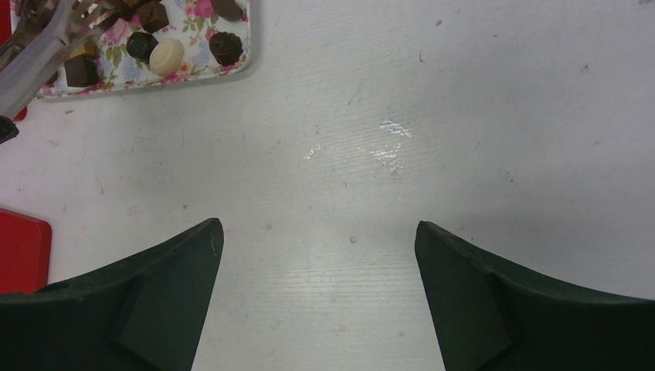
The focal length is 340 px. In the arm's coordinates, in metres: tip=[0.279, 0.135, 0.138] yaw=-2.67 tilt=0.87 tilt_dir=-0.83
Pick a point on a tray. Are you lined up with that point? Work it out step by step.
Tray: pixel (193, 73)
Going straight down, the gripper lands at: (369, 200)
Error right in the picture ≈ -0.168 m
Error up in the picture ≈ 0.117 m
Picture right, in the arm's axes = (cos(yaw), sin(yaw)) = (cos(-2.67), sin(-2.67)) = (-0.891, -0.454)
Picture up, in the arm's axes = (-sin(yaw), cos(yaw)) = (0.454, -0.891)
Move = error right × picture right + error up × picture up = -0.168 × (-0.891, -0.454) + 0.117 × (0.454, -0.891) = (0.203, -0.028) m
Goal = tip + move = (0.279, 0.135) + (0.203, -0.028) = (0.482, 0.107) m
Length of the move = √(0.203² + (-0.028)²) = 0.205 m
Lined up (within 0.02 m)? 0.205 ≥ 0.02, so no
